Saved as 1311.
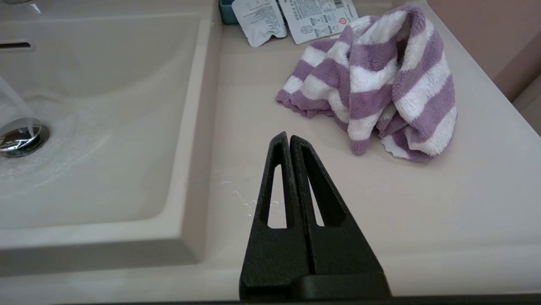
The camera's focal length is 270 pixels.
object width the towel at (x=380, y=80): 17 cm
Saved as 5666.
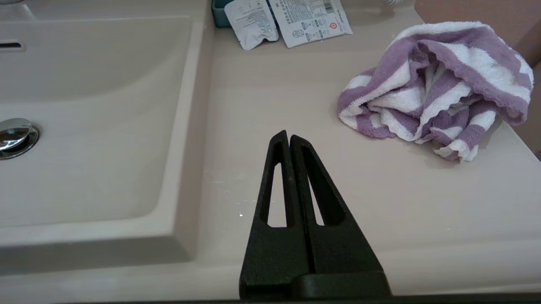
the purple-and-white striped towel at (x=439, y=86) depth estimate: 29 cm
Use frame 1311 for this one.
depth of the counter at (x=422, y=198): 27 cm
